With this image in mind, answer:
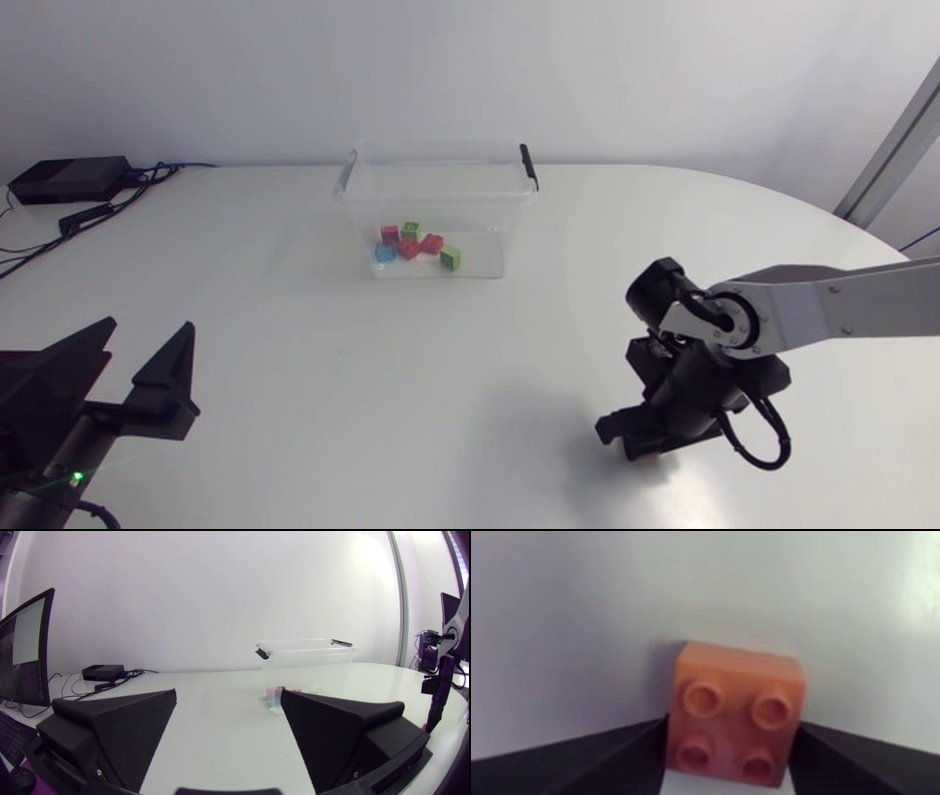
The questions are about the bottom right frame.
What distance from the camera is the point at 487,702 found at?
0.125 m

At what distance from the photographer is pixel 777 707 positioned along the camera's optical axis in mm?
114

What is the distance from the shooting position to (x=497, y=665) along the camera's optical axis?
12.0 centimetres

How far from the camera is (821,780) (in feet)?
0.312

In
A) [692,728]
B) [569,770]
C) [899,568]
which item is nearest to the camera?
[569,770]

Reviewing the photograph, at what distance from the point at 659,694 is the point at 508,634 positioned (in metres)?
0.053

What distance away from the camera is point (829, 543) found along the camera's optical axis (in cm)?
9.9

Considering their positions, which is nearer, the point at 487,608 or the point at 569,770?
the point at 569,770

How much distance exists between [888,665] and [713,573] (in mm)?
57

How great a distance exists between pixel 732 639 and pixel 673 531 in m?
0.034

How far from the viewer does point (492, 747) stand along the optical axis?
0.428 ft

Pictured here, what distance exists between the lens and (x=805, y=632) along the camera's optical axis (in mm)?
106

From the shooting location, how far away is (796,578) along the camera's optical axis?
0.336 feet

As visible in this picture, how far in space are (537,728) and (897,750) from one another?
0.109 m

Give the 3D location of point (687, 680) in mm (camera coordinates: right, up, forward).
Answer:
(-5, -5, 115)

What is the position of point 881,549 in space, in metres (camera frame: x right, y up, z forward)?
(0.048, 0.031, 0.097)

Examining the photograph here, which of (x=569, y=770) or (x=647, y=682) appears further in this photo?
(x=647, y=682)

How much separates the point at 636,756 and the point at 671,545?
5.6 cm

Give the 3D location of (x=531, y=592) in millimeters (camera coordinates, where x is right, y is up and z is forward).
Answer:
(-54, 20, 111)

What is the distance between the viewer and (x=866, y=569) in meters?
0.100

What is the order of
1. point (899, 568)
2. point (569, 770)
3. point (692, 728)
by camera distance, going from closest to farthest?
point (569, 770)
point (899, 568)
point (692, 728)

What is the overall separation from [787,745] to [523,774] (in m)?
0.079

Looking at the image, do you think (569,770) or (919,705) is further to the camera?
(919,705)
